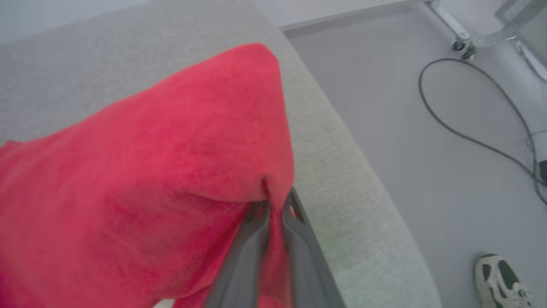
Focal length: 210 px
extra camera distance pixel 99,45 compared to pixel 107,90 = 3.4 cm
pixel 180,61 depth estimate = 24.3 cm
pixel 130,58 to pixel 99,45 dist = 5.3 cm
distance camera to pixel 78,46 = 24.7 cm
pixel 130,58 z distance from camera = 24.0 cm
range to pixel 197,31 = 26.4 cm
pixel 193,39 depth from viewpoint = 26.1 cm
